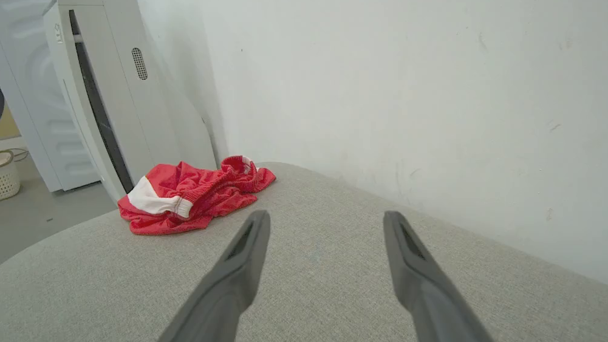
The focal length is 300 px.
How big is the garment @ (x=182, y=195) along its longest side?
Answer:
Best guess, 217mm.
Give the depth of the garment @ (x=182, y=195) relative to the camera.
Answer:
Depth: 370mm.
